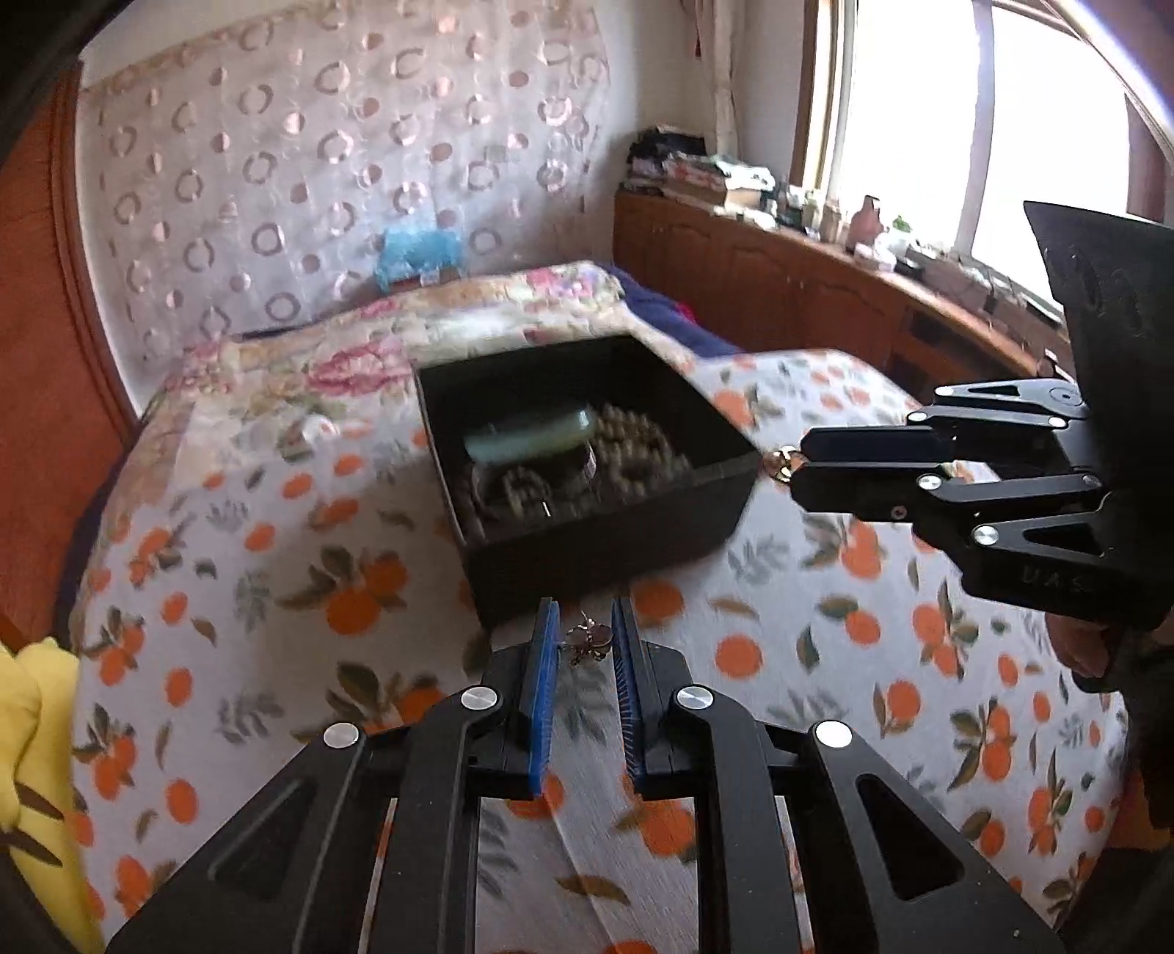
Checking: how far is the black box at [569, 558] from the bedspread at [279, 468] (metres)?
They're about 0.204 metres apart.
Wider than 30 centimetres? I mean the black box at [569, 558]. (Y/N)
N
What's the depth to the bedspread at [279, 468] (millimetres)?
236 millimetres, roughly.
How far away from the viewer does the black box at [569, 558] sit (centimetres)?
Roughly 16.4 centimetres from the viewpoint.
